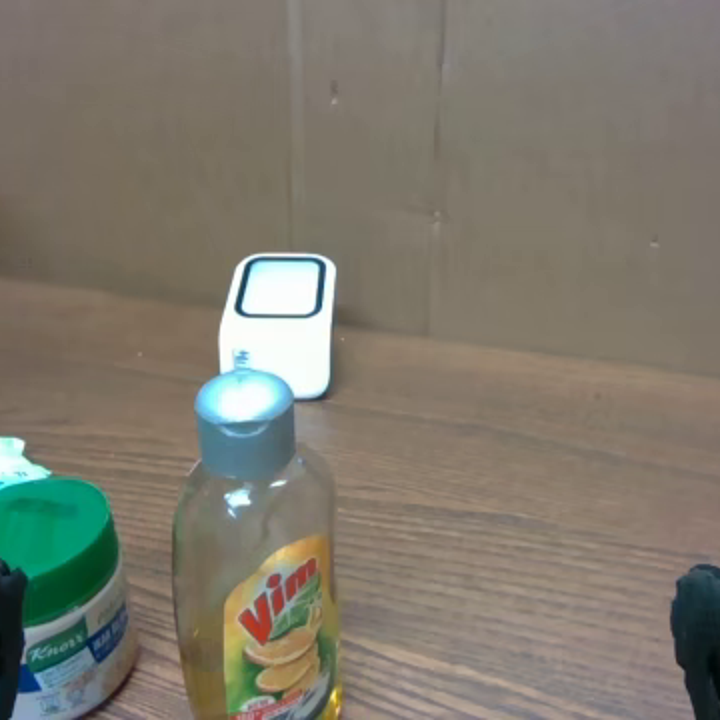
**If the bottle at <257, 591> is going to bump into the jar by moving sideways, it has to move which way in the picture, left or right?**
left

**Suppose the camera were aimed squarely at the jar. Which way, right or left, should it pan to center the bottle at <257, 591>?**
right

